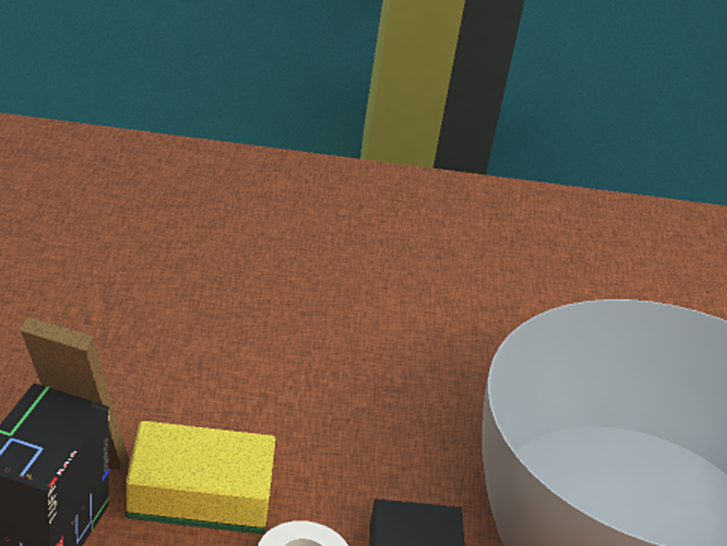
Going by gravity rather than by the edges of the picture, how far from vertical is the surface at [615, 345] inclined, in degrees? 10
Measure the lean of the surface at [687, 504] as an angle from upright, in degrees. 90
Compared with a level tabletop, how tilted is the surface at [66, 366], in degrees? 70
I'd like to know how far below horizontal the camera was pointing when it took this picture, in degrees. 35
